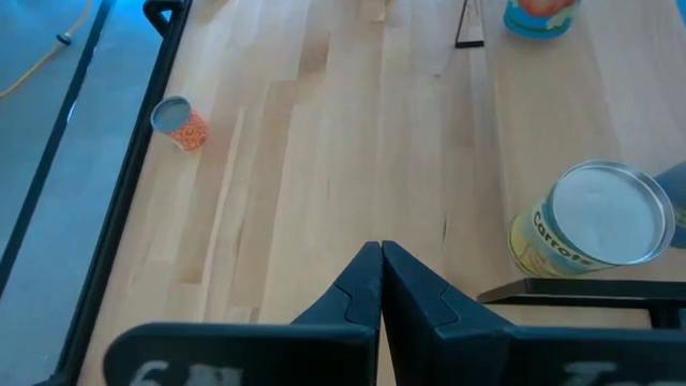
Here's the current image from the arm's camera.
depth offset the surface at (81, 159) relative to the yellow-labelled can at pixel (595, 219) ... 149.9 centimeters
the surface at (654, 29) distance to camera ... 35.9 centimeters
depth of the surface at (293, 301) ... 46.2 centimeters
the surface at (407, 362) depth ... 7.4 centimeters
